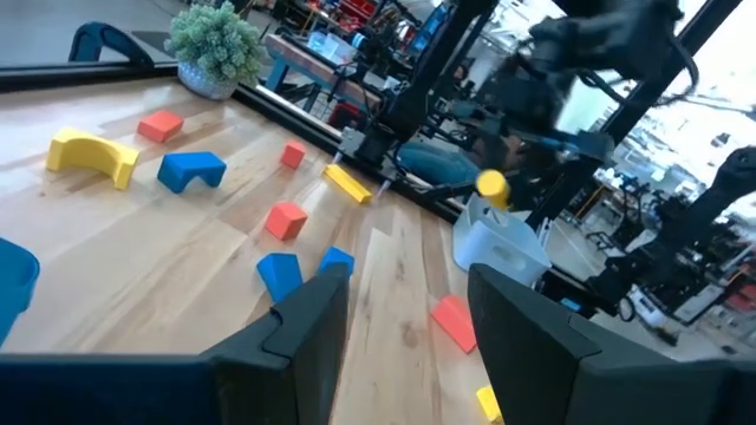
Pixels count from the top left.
[request] If the red-orange cube near <287, 217> is towed to the left on screen, is it being pulled toward the yellow arch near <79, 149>?
A. no B. yes
[reply] B. yes
[request] Which object has less sideways clearance from the picture's right border, the red-orange cube near <287, 217> or the yellow arch?
A. the yellow arch B. the red-orange cube
[reply] B. the red-orange cube
[request] A stop to keep the blue block near <184, 165> from being shoved away by the gripper should go on which side of the blue block near <184, 165>, left or right, in the camera's view?
A. right B. left
[reply] B. left
